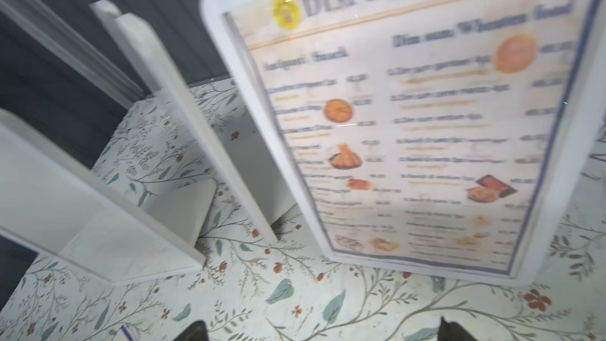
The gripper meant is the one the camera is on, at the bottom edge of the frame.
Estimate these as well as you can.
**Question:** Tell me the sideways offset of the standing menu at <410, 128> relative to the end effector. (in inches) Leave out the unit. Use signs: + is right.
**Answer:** 1.7

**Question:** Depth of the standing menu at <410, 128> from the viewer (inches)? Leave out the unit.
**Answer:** 5.5

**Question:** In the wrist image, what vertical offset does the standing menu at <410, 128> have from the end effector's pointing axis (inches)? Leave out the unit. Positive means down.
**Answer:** -2.0

